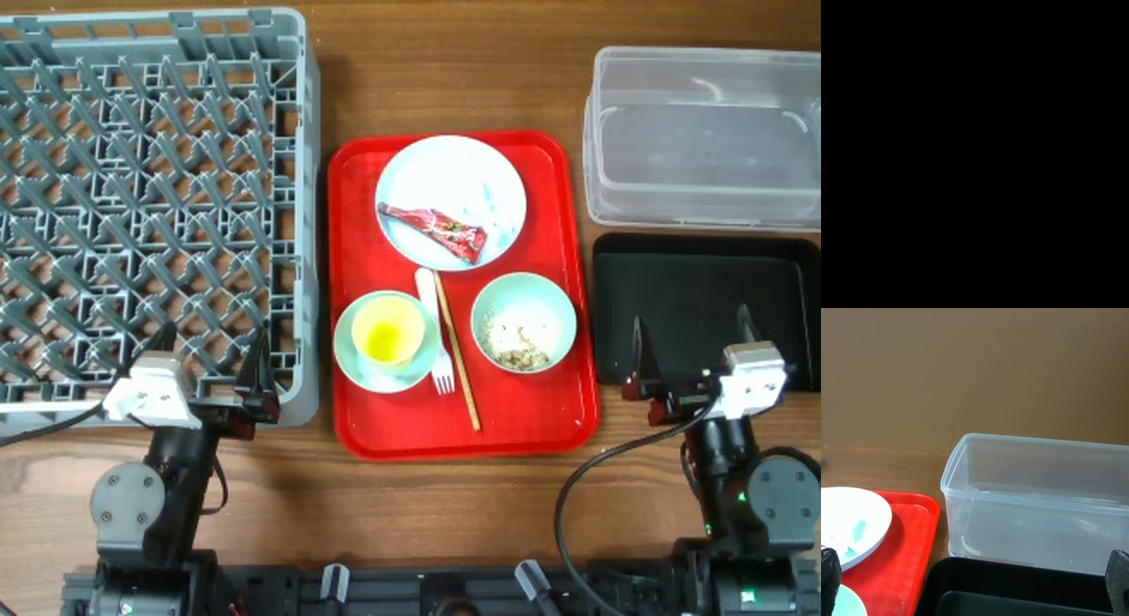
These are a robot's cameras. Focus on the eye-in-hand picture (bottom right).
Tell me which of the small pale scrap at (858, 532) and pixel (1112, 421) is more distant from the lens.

Pixel (1112, 421).

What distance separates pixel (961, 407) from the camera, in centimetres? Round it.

59 cm.

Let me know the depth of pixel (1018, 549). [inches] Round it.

13 in.

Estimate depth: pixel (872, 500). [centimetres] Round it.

42 cm.

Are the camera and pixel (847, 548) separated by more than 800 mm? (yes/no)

No.

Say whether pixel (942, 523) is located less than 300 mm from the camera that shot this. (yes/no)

No.

